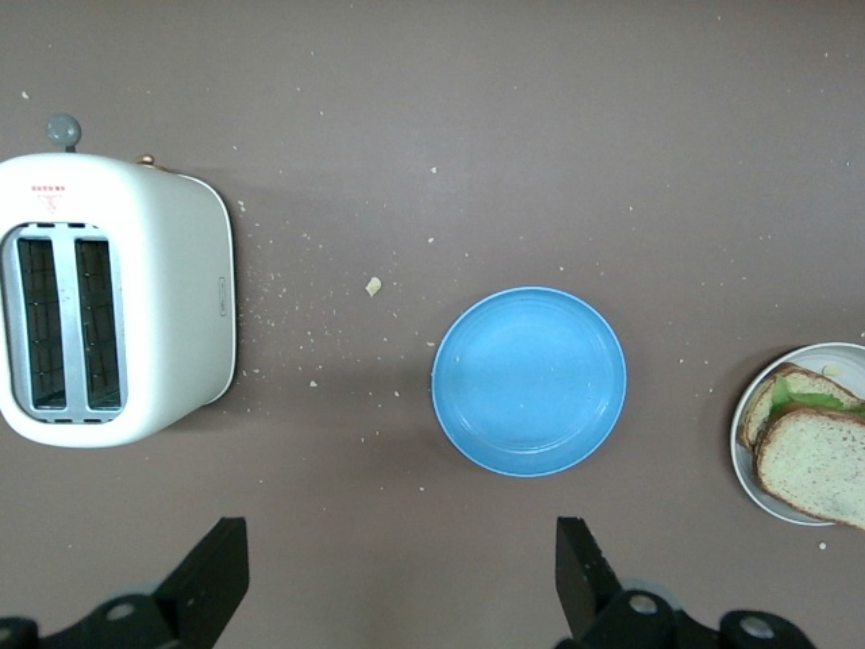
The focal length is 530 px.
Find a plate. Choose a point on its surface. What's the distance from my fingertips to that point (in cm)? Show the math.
Where the fingertips would meet: pixel (403, 528), depth ≈ 16.4 cm
Plate: pixel (530, 377), depth ≈ 55.1 cm
Forward = object depth - fingertip depth = 55.1 - 16.4 = 38.7 cm
Right of the fingertips ≈ 10.9 cm
Down from the fingertips ≈ -1.2 cm
Distance = √(forward² + right² + down²) = √(38.7² + 10.9² + (-1.2)²) = 40.2 cm
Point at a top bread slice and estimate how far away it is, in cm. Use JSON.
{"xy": [803, 381], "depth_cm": 54.1}
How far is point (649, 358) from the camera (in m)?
0.556
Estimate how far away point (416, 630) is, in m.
0.598
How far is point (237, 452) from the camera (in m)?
0.567
